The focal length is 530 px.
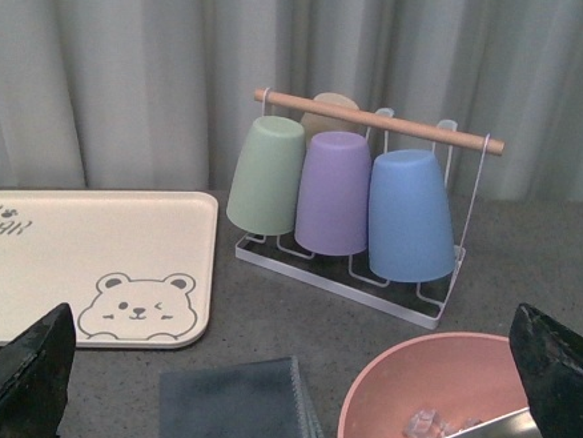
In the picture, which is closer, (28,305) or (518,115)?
(28,305)

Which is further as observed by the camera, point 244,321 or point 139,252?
point 139,252

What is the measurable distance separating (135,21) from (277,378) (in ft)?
1.406

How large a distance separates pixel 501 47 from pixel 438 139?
0.887ft

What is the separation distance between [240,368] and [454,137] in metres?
0.283

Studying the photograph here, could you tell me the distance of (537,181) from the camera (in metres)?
0.777

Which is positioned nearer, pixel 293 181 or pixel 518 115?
pixel 293 181

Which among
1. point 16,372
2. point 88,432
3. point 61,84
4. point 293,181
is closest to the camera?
point 16,372

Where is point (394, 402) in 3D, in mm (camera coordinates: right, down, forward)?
(72, 130, 388)

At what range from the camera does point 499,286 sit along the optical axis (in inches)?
23.42

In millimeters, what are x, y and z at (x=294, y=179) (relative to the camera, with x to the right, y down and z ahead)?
(2, -40, 530)

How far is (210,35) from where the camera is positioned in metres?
0.652

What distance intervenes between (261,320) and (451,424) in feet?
0.652

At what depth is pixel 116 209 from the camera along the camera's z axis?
67.9 centimetres

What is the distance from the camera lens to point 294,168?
1.720 ft

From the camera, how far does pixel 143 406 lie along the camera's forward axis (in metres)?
0.432

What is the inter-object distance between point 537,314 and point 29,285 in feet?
1.812

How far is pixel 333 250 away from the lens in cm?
52.5

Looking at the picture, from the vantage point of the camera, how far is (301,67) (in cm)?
69.3

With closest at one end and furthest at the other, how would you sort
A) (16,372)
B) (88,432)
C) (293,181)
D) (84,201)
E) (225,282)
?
(16,372), (88,432), (293,181), (225,282), (84,201)

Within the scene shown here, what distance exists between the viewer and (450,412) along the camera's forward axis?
405mm

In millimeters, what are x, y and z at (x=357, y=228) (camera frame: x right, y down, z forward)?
(62, 9, 517)

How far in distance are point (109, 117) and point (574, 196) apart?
65.5 cm
